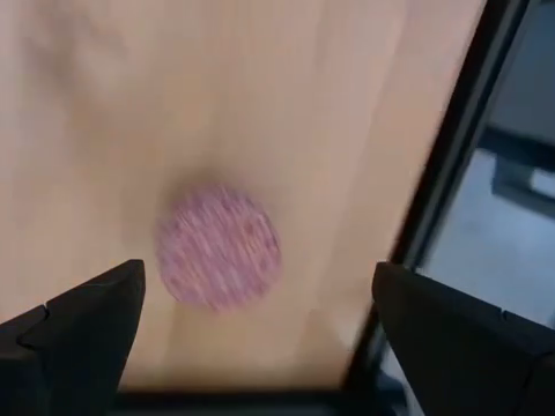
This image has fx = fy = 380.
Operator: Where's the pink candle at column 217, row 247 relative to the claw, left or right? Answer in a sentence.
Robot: The lateral correction needed for the pink candle at column 217, row 247 is to the left.
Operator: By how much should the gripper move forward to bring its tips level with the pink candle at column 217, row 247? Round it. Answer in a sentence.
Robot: Projected onto the approach axis, the distance from the fingertips to the pink candle at column 217, row 247 comes to 0.07 m.
